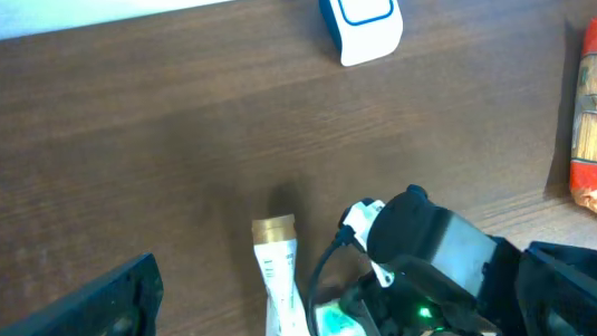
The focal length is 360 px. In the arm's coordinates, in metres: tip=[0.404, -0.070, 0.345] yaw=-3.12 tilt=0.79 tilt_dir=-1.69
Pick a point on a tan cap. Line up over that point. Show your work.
Tan cap: pixel (271, 230)
Spot straight below the gripper: (297, 267)
Gap right in the image ≈ -0.031 m
Gap up in the image ≈ 0.038 m
Image right, in the arm's axes = (cos(yaw), sin(yaw)) = (cos(-3.12), sin(-3.12)) = (-1.000, -0.022)
Image up, in the arm's axes = (-sin(yaw), cos(yaw)) = (0.022, -1.000)
Move = gap right · image right + gap up · image up = -0.031 · (-1.000, -0.022) + 0.038 · (0.022, -1.000) = (0.032, -0.037) m
Goal = tip + move = (0.404, -0.070) + (0.032, -0.037) = (0.436, -0.107) m
Length of the move = √(0.032² + (-0.037)²) = 0.049 m
Lined up before moving (within 0.02 m)? 0.049 ≥ 0.02, so no
